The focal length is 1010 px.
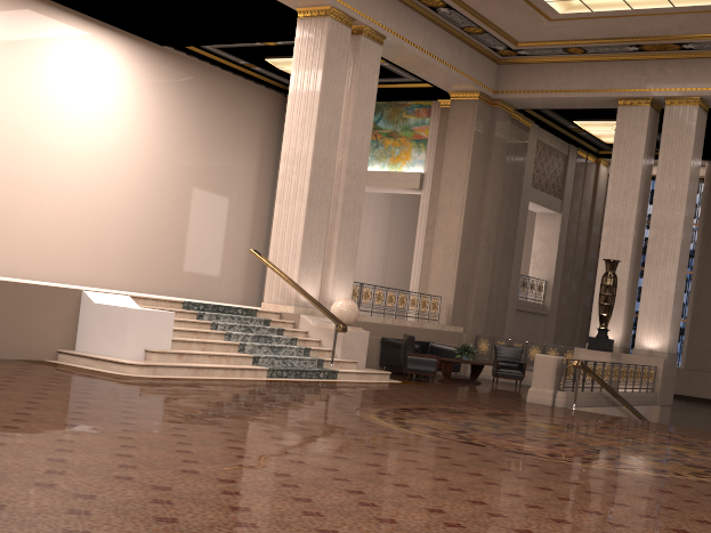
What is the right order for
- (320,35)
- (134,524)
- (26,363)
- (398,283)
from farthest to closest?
(398,283) → (320,35) → (26,363) → (134,524)

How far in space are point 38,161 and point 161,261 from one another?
12.8ft

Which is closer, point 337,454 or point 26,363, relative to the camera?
point 337,454

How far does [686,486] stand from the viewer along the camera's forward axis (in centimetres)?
812

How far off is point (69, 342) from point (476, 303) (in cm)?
1164

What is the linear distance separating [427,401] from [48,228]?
9804 mm

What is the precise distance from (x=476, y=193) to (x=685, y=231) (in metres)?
4.77

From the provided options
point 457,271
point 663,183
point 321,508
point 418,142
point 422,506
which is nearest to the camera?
point 321,508

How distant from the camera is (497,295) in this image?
24141 millimetres

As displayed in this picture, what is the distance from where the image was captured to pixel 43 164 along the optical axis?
20076mm

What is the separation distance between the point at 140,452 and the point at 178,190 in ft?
55.5

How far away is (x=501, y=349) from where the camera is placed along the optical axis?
69.5ft

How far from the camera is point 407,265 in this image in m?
31.6

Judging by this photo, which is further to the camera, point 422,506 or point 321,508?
point 422,506

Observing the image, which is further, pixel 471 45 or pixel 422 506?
pixel 471 45

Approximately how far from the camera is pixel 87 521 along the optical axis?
4.55m

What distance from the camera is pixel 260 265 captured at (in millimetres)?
25670

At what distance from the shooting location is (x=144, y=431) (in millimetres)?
7635

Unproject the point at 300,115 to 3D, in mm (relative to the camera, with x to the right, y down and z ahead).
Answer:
(-957, -2644, 18048)

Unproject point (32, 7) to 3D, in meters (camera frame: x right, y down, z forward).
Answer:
(-6.08, -4.86, 19.66)

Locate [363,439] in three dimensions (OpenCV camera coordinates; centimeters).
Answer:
(7, 152, 872)

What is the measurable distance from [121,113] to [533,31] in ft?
28.7

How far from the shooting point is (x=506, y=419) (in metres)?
12.6
